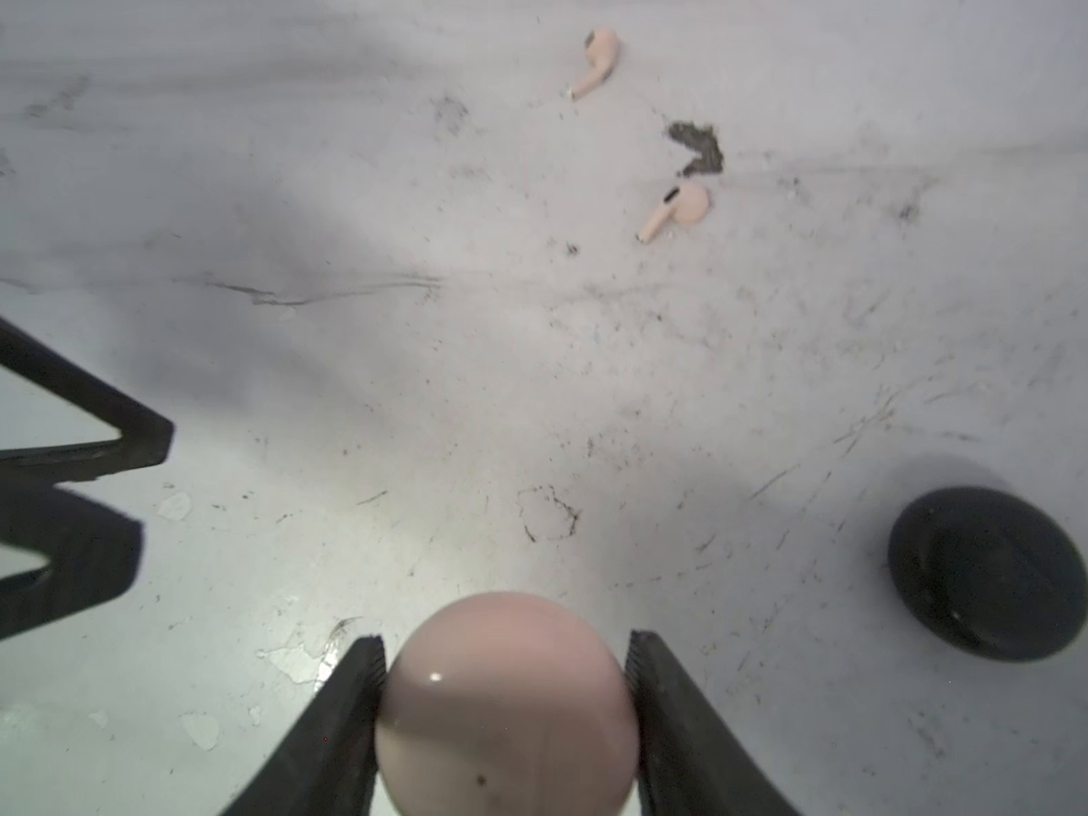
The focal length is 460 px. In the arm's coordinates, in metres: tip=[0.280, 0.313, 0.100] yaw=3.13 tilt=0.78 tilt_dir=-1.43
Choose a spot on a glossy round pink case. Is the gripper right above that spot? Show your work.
Glossy round pink case: pixel (507, 707)
Spot straight below the gripper: (504, 660)
Offset right in the image ≈ 0.003 m
Offset up in the image ≈ -0.003 m
Image right, in the arm's axes = (cos(yaw), sin(yaw)) = (cos(3.13), sin(3.13)) = (-1.000, 0.012)
Image up, in the arm's axes = (-sin(yaw), cos(yaw)) = (-0.012, -1.000)
Move = offset right · image right + offset up · image up = 0.003 · (-1.000, 0.012) + (-0.003) · (-0.012, -1.000) = (-0.003, 0.003) m
New position = tip + move = (0.280, 0.313) + (-0.003, 0.003) = (0.277, 0.316) m
Length of the move = √((-0.003)² + 0.003²) = 0.004 m
Lined up (within 0.02 m)? 0.004 < 0.02, so yes
